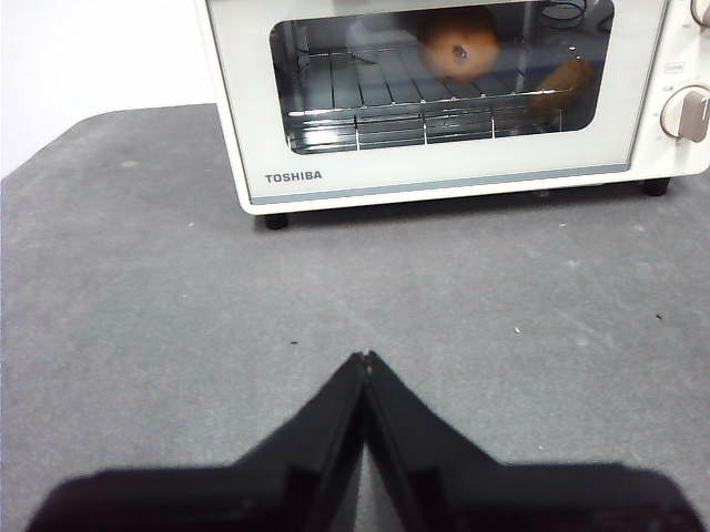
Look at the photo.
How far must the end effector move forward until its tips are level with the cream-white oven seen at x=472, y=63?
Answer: 0.259 m
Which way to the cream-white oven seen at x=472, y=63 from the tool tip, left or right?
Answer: right
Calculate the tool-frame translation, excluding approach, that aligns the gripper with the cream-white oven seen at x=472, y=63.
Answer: 0.071 m right, then 0.080 m up
